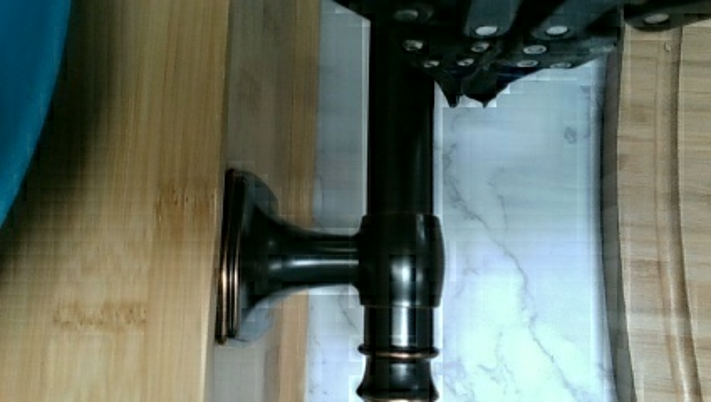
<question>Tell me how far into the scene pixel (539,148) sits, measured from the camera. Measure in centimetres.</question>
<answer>31.6 centimetres.</answer>
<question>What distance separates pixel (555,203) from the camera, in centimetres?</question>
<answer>Maybe 30.9 centimetres.</answer>
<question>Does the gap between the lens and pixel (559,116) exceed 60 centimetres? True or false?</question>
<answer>False.</answer>
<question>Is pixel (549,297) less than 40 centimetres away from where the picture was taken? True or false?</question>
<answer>True.</answer>
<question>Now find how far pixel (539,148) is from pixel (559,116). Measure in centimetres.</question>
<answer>Around 2.3 centimetres, point to point.</answer>
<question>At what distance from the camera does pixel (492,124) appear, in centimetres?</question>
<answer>That's 32.1 centimetres.</answer>
